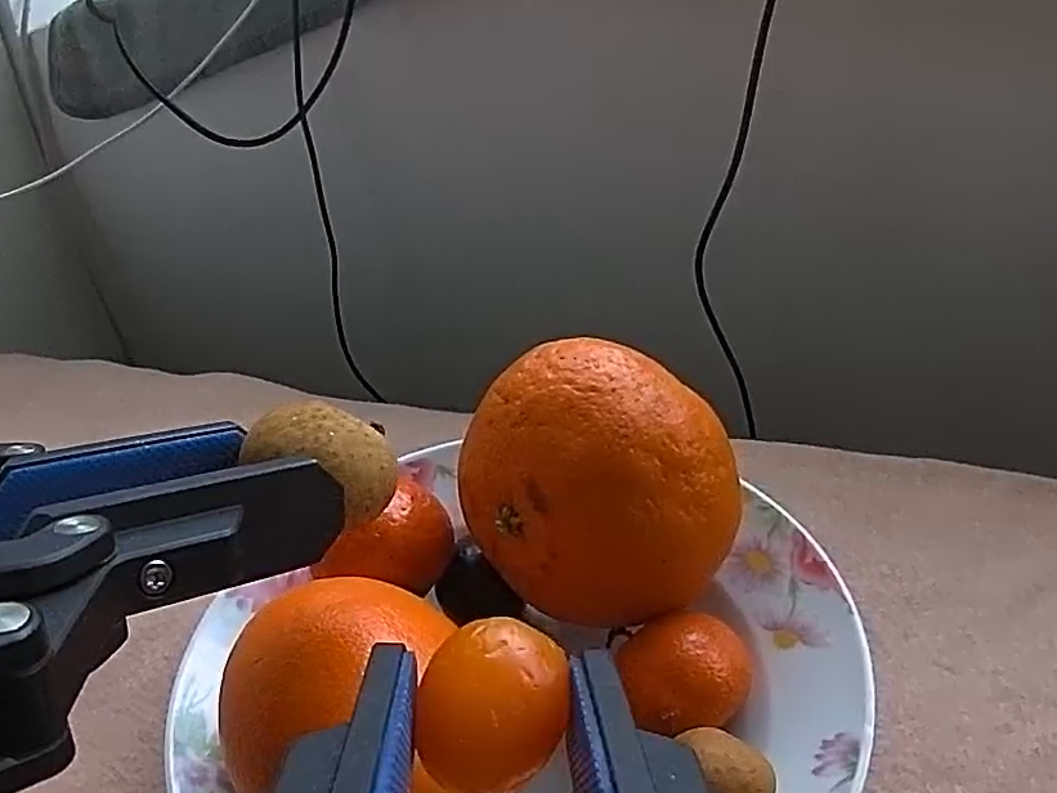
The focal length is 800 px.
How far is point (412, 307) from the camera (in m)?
0.471
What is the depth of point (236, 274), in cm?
51.6
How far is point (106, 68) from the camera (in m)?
0.439
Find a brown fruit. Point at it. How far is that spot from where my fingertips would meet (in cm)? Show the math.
Where the fingertips would meet: pixel (489, 689), depth: about 12.9 cm
Brown fruit: pixel (323, 433), depth: about 14.0 cm
Forward = object depth - fingertip depth = 14.0 - 12.9 = 1.1 cm
Right of the fingertips: about -3.0 cm
Down from the fingertips: about -4.3 cm
Distance = sqrt(forward^2 + right^2 + down^2) = sqrt(1.1^2 + (-3.0)^2 + (-4.3)^2) = 5.4 cm
